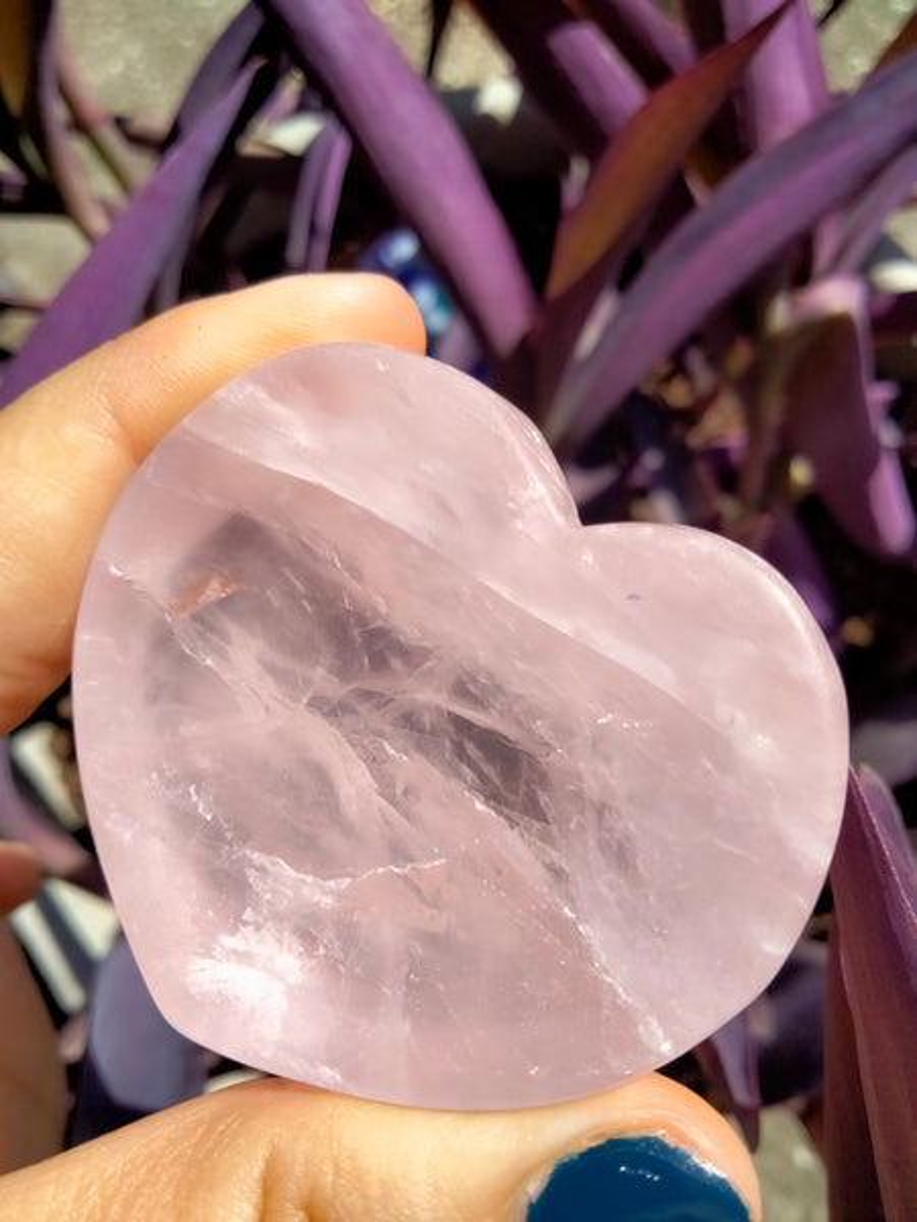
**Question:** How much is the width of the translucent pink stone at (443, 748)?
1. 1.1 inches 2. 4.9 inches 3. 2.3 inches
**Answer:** 3

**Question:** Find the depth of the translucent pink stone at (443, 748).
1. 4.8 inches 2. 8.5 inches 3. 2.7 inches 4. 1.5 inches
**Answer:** 1

